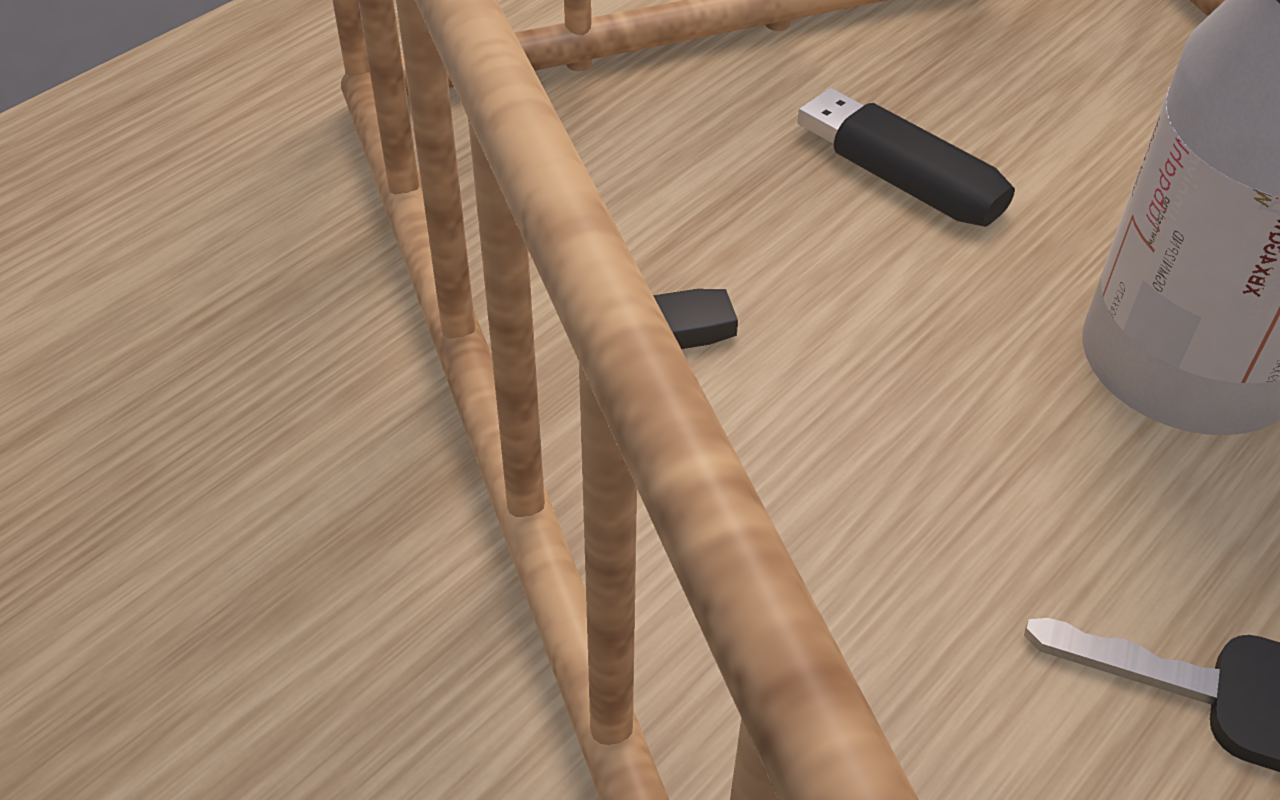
Has the plug seen at column 909, row 158 got more than 700mm of space between it and the camera? -> no
Which is the more distant of point column 1254, row 715 and point column 587, row 272? -> point column 1254, row 715
Say the depth of point column 348, row 150. Measure in millimetres. -> roughly 317mm
Point column 792, row 635 closer than point column 893, row 531? -> yes
From the viewpoint of this shot, is point column 616, row 298 under 60mm away? -> no
is point column 1210, row 142 closer than 510mm to the camera -> yes
